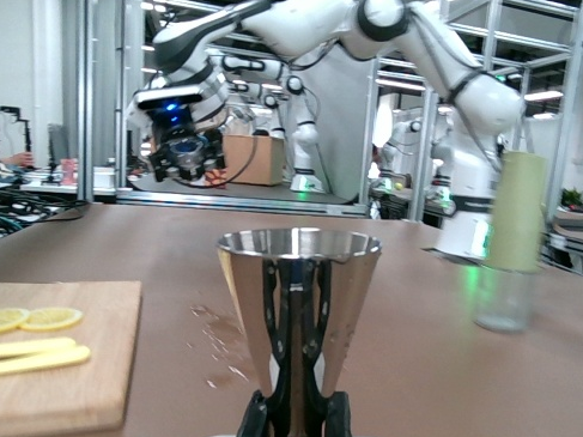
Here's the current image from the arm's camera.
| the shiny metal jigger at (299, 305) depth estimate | 11.3 centimetres |
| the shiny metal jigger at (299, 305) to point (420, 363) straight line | 40.1 centimetres |
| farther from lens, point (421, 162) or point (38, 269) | point (421, 162) |
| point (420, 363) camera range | 46.9 centimetres |
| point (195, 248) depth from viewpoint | 99.3 centimetres |
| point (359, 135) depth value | 251.2 centimetres |
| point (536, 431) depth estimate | 34.7 centimetres |
